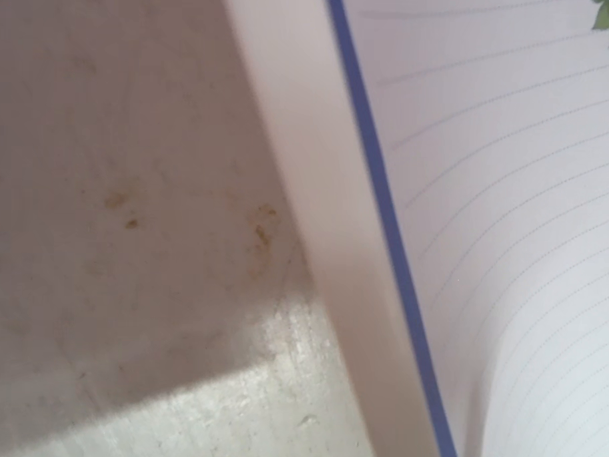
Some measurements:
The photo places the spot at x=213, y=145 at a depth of 11 centimeters.
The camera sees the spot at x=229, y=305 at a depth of 12 centimeters.
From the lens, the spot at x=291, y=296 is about 12 centimeters away.
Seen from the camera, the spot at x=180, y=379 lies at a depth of 12 centimeters.
